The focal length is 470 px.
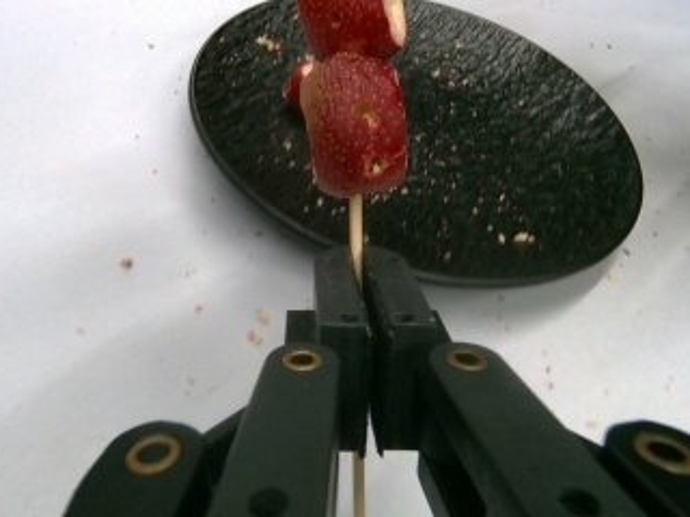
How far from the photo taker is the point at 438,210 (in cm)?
19.7

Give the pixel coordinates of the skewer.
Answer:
(354, 231)

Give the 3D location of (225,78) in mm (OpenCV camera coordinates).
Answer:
(-55, -82, 207)

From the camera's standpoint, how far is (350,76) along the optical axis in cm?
8.1

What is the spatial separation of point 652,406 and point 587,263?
5.4 cm

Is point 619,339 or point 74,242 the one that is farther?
point 619,339

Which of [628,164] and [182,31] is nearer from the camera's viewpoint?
[628,164]

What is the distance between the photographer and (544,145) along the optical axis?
23.8 centimetres

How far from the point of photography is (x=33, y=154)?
0.598 ft

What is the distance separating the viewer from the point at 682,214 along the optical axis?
24.7cm

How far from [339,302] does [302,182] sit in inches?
4.27

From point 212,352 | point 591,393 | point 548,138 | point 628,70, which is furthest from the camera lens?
point 628,70

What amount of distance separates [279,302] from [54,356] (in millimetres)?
74

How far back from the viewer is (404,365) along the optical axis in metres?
0.08

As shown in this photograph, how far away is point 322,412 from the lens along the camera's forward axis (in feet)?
0.20

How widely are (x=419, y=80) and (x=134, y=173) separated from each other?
6.19 inches

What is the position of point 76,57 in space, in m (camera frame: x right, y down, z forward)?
(-0.137, -0.103, 0.225)

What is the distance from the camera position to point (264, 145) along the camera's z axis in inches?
7.56
